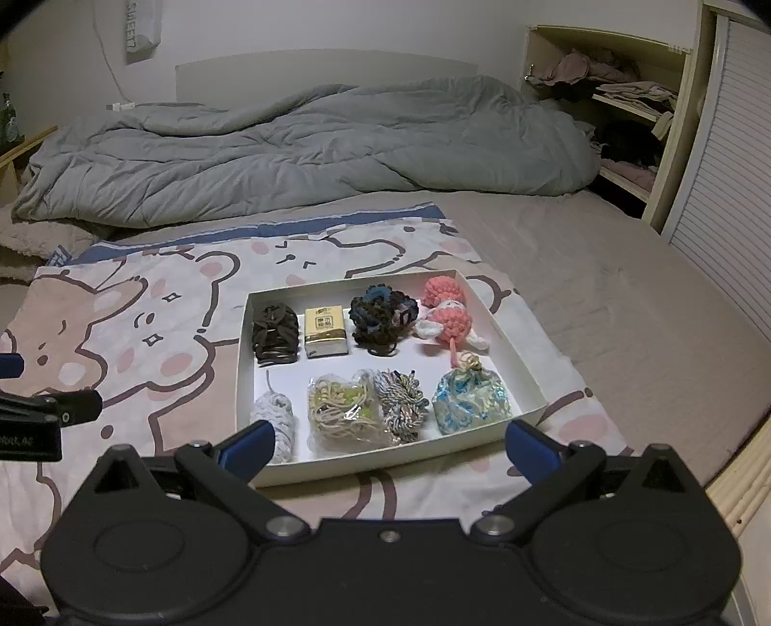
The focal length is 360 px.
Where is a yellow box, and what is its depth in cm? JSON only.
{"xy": [326, 332], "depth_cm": 45.8}
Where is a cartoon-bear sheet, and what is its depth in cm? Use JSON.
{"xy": [145, 337], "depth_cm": 45.6}
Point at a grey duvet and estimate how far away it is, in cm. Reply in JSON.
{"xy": [299, 149], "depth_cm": 86.5}
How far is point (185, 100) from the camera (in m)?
0.948
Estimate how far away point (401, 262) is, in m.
0.637
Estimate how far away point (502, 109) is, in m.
1.065
